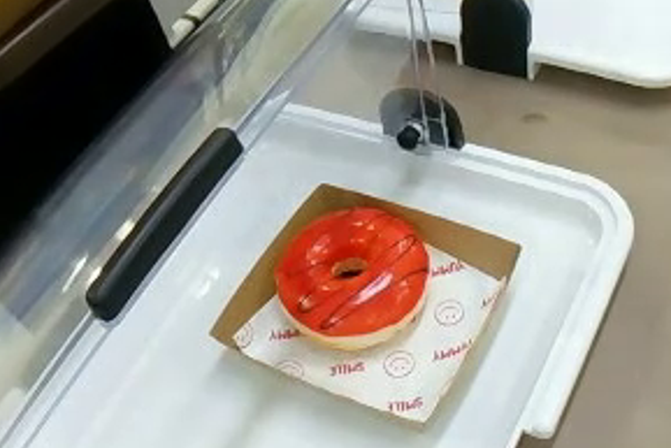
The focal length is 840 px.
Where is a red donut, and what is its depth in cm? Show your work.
Pixel: (351, 272)
Endpoints: (292, 318), (416, 235)
Size in the image = sqrt((416 - 292)**2 + (318 - 235)**2) = 149 px
True size ~ 8.8 cm
Distance from the camera = focal length * true size / size in the image = 840 * 8.8 / 149 = 49.6 cm
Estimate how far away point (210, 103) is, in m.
0.38
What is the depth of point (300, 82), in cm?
38.1
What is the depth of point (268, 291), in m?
0.51
